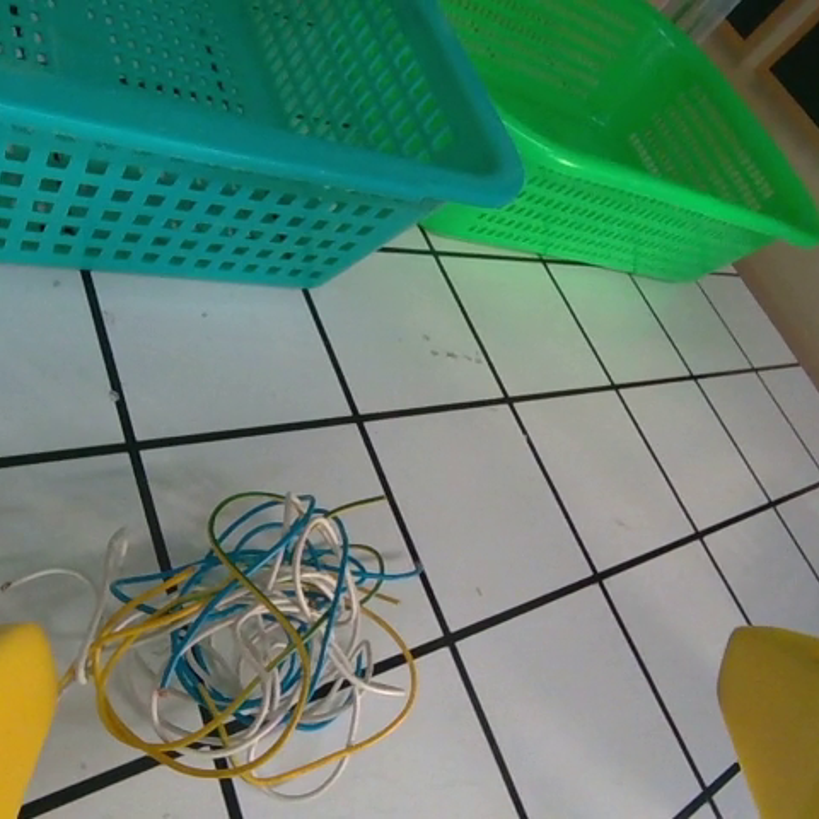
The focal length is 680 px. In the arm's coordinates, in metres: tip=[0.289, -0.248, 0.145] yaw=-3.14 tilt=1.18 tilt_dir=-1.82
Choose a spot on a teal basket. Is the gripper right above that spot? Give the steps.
Teal basket: pixel (255, 140)
Where the gripper would land: (134, 786)
Error right in the image ≈ -0.027 m (measured in the arm's xy plane; from this camera angle, the point appears right of the landing spot)
Error up in the image ≈ 0.144 m
Image right, in the arm's axes = (cos(yaw), sin(yaw)) = (cos(-3.14), sin(-3.14)) = (-1.000, -0.002)
Image up, in the arm's axes = (-sin(yaw), cos(yaw)) = (0.002, -1.000)
Move = error right * image right + error up * image up = -0.027 * (-1.000, -0.002) + 0.144 * (0.002, -1.000) = (0.027, -0.144) m
Target = tip + move = (0.289, -0.248) + (0.027, -0.144) = (0.316, -0.392) m
Length of the move = sqrt(0.027^2 + (-0.144)^2) = 0.147 m
Lined up (within 0.02 m)? 0.147 >= 0.02, so no
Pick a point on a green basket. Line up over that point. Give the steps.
Green basket: pixel (698, 200)
Where the gripper would land: (134, 786)
Error right in the image ≈ 0.221 m
Error up in the image ≈ 0.296 m
Image right, in the arm's axes = (cos(yaw), sin(yaw)) = (cos(-3.14), sin(-3.14)) = (-1.000, -0.002)
Image up, in the arm's axes = (-sin(yaw), cos(yaw)) = (0.002, -1.000)
Move = error right * image right + error up * image up = 0.221 * (-1.000, -0.002) + 0.296 * (0.002, -1.000) = (-0.220, -0.296) m
Target = tip + move = (0.289, -0.248) + (-0.220, -0.296) = (0.069, -0.544) m
Length of the move = sqrt((-0.220)^2 + (-0.296)^2) = 0.369 m
Lined up before the move (within 0.02 m)? 0.369 >= 0.02, so no
